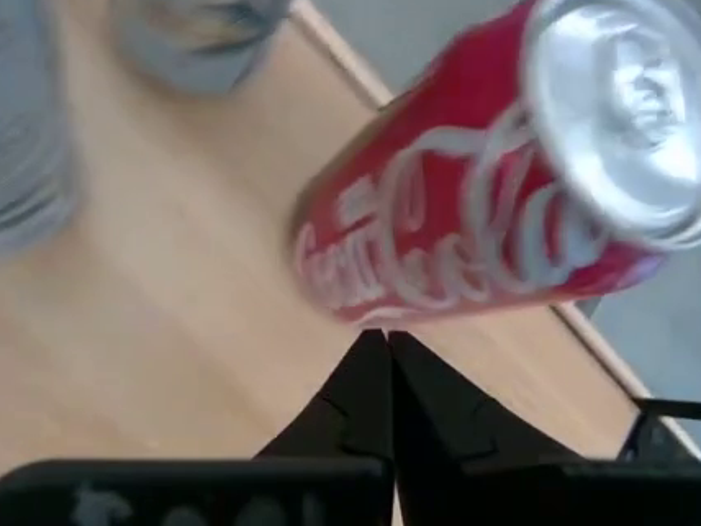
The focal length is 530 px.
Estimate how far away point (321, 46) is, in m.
0.21
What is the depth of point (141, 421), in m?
0.17
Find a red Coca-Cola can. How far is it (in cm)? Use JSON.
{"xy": [510, 195], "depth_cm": 9.3}
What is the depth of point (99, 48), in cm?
17.9
